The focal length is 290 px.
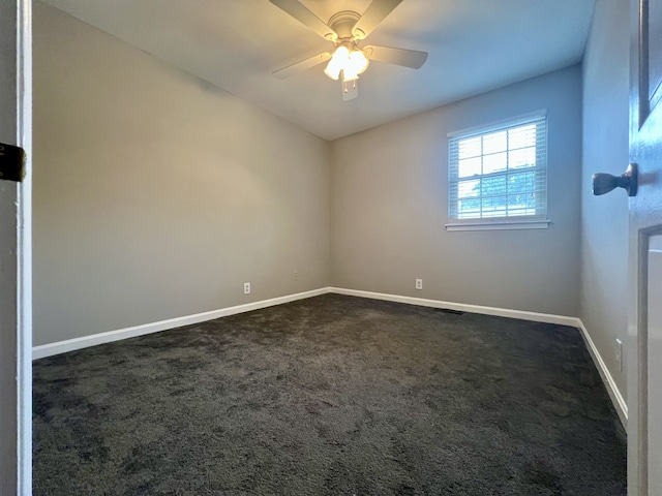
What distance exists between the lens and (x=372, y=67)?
2682 mm

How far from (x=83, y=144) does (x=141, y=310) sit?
1.44m

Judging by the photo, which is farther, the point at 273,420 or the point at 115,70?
the point at 115,70

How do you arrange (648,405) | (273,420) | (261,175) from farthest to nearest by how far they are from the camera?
(261,175) → (273,420) → (648,405)

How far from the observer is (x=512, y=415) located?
1.37 m

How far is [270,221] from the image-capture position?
3.72 m

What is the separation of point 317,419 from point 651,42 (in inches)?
62.9

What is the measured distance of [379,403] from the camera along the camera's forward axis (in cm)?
148

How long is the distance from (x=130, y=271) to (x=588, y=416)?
3241 mm

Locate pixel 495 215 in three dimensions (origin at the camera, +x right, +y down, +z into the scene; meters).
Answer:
(1.78, -0.35, 3.13)

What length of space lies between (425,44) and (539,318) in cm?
272

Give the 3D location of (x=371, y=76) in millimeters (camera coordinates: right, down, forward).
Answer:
(398, -1667, 2830)

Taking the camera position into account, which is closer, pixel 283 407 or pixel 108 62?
pixel 283 407

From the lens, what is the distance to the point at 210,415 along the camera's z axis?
4.58 ft

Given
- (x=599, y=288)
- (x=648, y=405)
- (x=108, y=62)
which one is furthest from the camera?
(x=108, y=62)

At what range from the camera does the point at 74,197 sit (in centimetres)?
226

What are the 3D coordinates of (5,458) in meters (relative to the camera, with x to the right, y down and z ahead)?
(-0.51, 0.33, 0.45)

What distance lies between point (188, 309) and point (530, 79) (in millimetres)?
4085

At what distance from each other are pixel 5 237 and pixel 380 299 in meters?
3.82

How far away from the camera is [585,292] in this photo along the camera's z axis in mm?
2355

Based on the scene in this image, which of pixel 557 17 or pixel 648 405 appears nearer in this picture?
pixel 648 405

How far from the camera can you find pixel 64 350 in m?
2.19

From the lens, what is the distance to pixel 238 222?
3361mm
